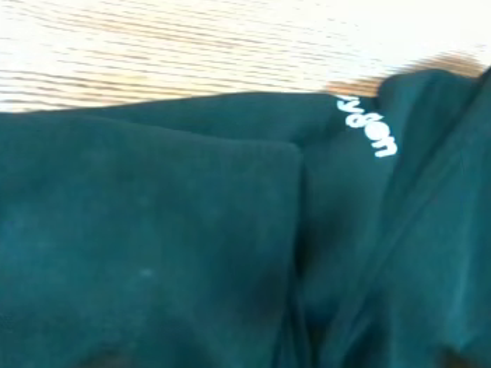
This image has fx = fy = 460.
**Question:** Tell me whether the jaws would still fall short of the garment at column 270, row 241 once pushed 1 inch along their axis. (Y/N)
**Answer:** Y

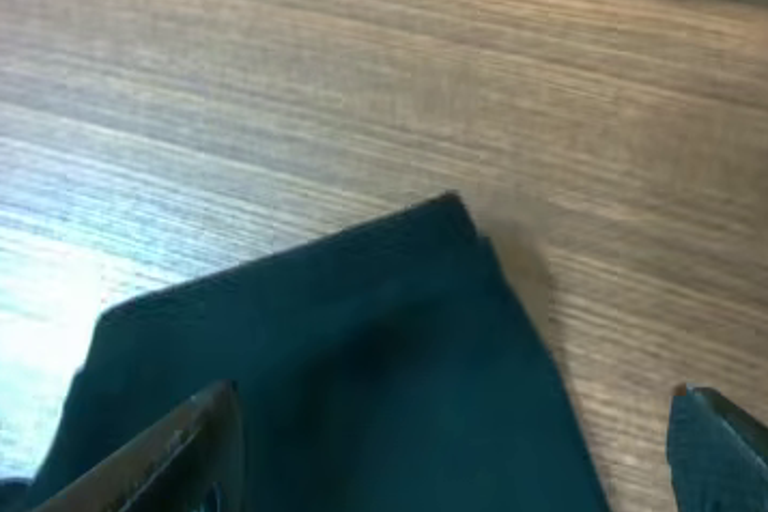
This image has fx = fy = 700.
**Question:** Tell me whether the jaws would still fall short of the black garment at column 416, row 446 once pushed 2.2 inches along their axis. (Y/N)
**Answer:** Y

